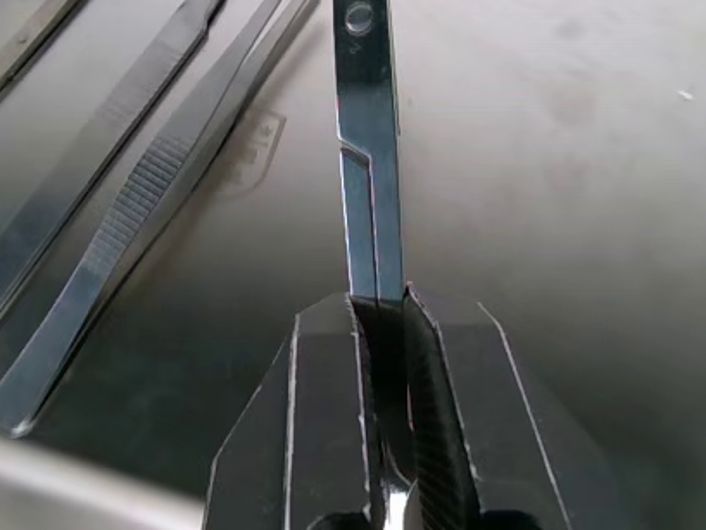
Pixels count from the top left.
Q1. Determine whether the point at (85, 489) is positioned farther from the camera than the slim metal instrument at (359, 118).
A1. yes

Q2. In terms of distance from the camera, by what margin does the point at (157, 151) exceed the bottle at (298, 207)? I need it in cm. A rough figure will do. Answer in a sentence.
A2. This photo doesn't show any bottle.

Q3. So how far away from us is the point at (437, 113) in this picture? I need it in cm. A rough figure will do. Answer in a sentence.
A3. The point at (437, 113) has a depth from the camera of 16cm.

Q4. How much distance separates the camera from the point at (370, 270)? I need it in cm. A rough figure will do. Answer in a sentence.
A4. As far as I can tell, the point at (370, 270) is 10cm from the camera.

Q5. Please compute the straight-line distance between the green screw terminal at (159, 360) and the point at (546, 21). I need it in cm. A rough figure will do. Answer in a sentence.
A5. This photo doesn't show any green screw terminal.

